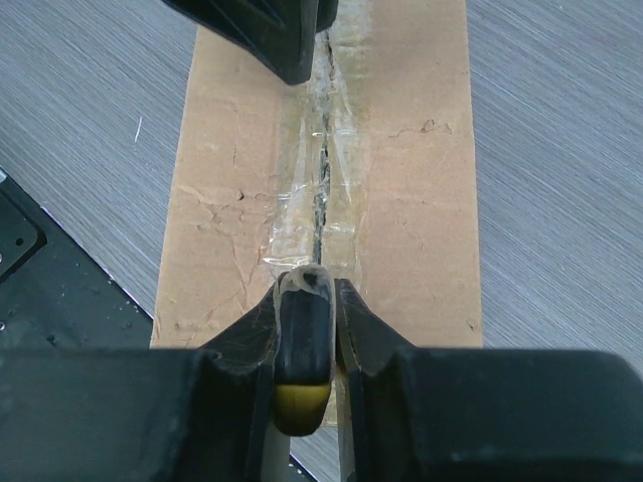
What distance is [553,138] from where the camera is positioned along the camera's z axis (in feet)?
1.055

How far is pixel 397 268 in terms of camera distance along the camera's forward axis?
0.196 m

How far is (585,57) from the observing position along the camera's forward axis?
0.339 meters

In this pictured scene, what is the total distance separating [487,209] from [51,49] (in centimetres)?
41.0

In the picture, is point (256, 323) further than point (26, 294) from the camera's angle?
No

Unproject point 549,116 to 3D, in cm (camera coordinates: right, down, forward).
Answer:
(19.2, -10.5, 32.7)

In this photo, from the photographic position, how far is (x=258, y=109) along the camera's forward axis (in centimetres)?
22.0

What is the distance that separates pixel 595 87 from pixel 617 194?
0.098 m

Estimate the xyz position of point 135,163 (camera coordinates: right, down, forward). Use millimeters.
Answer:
(-156, -65, 328)

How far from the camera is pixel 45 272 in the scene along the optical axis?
1.000 ft

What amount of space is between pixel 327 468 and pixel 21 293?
0.865ft

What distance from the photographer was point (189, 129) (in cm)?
21.8

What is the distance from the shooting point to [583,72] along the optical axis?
33.6cm

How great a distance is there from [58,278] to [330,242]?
235 millimetres

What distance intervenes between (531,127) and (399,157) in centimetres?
18.2

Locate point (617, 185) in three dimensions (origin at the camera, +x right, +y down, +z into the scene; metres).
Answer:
(0.236, -0.044, 0.310)

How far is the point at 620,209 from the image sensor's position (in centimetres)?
30.5

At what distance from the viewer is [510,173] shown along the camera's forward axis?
31.5 centimetres

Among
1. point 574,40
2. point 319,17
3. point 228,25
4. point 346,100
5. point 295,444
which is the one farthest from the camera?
point 574,40

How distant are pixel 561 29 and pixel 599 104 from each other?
0.078 meters

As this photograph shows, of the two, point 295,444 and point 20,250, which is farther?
point 20,250

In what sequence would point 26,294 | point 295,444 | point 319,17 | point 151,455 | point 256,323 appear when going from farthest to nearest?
point 26,294 > point 295,444 > point 319,17 > point 256,323 > point 151,455
